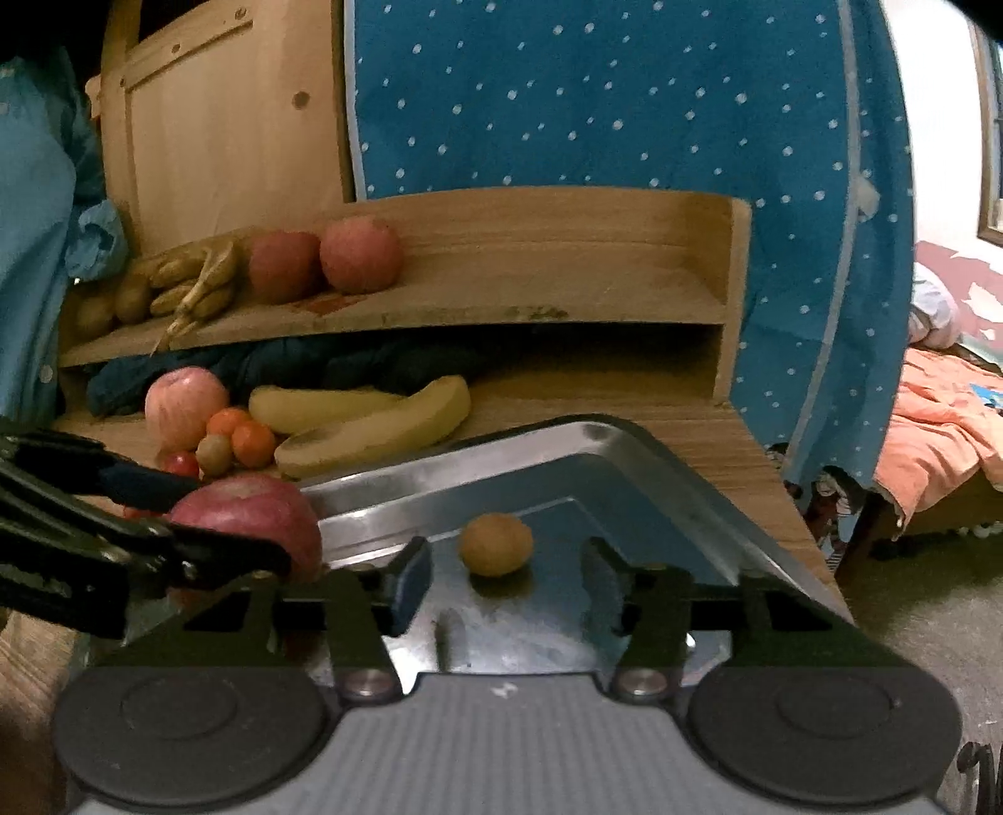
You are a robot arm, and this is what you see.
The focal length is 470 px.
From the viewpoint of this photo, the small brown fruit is 6.8 inches away.
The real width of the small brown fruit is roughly 1.1 inches.
